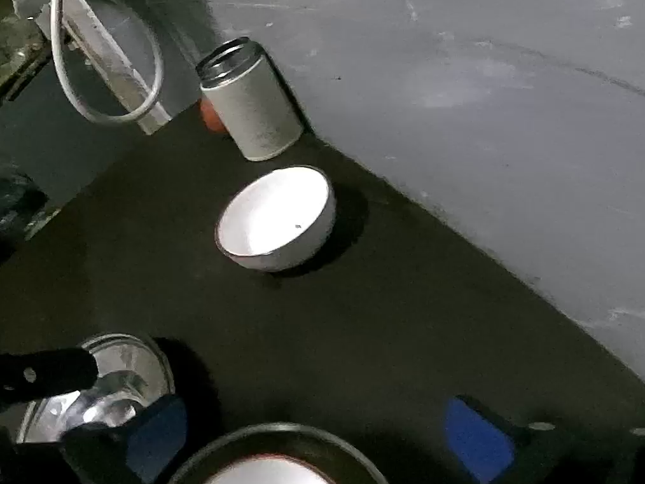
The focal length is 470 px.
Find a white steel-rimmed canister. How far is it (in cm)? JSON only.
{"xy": [241, 85], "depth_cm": 37.9}
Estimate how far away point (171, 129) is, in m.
0.59
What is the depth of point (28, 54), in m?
1.56
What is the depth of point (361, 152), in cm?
36.3
